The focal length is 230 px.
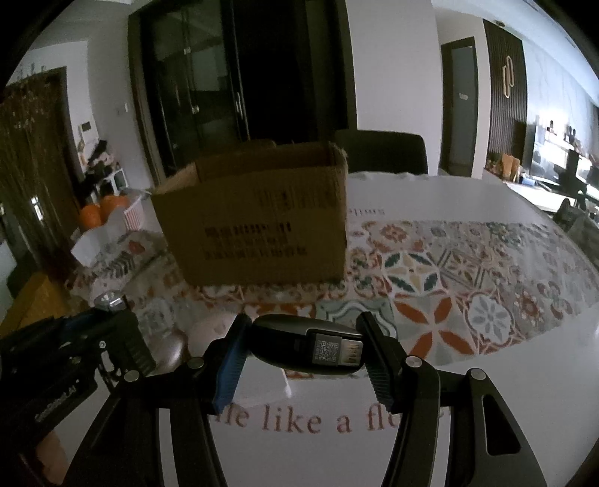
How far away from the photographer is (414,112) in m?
1.13

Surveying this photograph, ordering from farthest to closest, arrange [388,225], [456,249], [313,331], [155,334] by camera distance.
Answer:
1. [388,225]
2. [456,249]
3. [155,334]
4. [313,331]

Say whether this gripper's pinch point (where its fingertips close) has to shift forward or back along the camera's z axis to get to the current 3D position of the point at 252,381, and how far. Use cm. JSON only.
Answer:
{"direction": "forward", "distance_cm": 4.8}

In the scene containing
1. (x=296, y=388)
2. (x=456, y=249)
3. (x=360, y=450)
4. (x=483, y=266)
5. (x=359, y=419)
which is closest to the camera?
(x=360, y=450)

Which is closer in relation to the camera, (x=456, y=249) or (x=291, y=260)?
(x=291, y=260)

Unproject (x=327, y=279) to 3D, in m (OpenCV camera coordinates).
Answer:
(0.031, 0.027, 0.292)

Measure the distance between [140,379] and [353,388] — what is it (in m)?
0.18

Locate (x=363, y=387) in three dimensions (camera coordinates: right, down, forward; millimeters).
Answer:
(56, 119, 184)

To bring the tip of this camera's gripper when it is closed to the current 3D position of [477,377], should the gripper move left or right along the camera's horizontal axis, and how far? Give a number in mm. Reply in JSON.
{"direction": "right", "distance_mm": 60}

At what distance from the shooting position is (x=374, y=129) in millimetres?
1228

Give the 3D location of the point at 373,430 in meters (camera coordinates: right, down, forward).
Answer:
(0.060, 0.147, 0.150)

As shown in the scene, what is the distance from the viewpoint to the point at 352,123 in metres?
1.21

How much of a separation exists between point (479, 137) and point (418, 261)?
9.290 feet

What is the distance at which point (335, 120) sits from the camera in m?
1.39

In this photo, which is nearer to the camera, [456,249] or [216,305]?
[216,305]

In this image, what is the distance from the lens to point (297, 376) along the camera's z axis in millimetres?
201

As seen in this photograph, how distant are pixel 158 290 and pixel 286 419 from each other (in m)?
0.27

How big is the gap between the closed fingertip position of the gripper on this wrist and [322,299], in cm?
15.0

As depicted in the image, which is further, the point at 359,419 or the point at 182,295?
the point at 182,295

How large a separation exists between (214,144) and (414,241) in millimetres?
1578

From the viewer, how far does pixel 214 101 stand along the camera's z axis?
1.24m

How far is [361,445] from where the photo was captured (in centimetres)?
14.0

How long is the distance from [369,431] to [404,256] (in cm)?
24.9

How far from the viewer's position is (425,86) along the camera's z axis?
999 mm

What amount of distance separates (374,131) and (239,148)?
0.49 m

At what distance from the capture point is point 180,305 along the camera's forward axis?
0.940 ft

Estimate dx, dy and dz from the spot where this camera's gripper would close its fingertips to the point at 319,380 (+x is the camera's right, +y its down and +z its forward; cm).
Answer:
(1.5, 7.9, 6.7)
